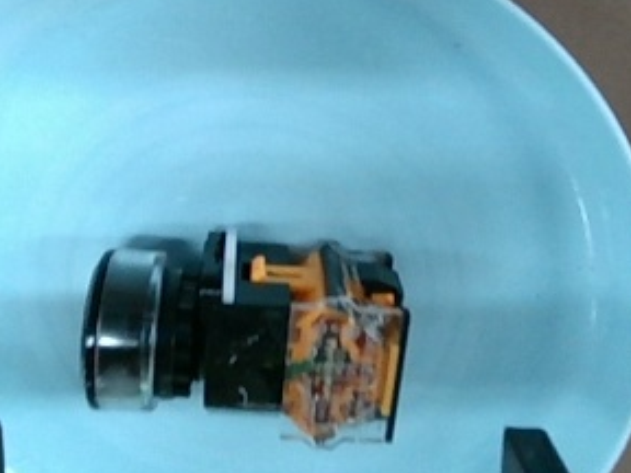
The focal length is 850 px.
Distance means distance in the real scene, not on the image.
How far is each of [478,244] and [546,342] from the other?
0.098 ft

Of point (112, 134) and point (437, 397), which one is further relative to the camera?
point (437, 397)

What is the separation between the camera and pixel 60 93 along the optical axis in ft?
0.604

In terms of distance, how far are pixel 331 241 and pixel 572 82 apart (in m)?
0.066

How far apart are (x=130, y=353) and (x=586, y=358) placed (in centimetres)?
10.5

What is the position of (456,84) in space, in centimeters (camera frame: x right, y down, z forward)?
(3.1, -3.3, 18.2)

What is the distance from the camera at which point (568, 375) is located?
20.7 cm

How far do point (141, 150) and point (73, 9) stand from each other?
0.035 metres

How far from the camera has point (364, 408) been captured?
187mm

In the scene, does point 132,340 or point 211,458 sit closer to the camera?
point 132,340

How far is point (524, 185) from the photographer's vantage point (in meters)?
0.192

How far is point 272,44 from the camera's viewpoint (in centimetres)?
18.0

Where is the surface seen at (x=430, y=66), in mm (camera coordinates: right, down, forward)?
(25, -37, 181)

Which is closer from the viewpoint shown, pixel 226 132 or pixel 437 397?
pixel 226 132

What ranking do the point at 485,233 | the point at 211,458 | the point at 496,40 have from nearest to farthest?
the point at 496,40 < the point at 485,233 < the point at 211,458

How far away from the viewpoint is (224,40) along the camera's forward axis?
0.180 m

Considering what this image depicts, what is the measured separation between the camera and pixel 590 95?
0.170 m

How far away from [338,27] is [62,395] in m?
0.115

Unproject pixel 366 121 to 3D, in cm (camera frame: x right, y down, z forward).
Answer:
(1.2, -2.6, 18.9)

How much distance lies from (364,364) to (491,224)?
0.045 meters

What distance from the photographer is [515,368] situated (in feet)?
0.694

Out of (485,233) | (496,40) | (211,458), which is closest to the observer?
(496,40)

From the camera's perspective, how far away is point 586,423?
207 mm
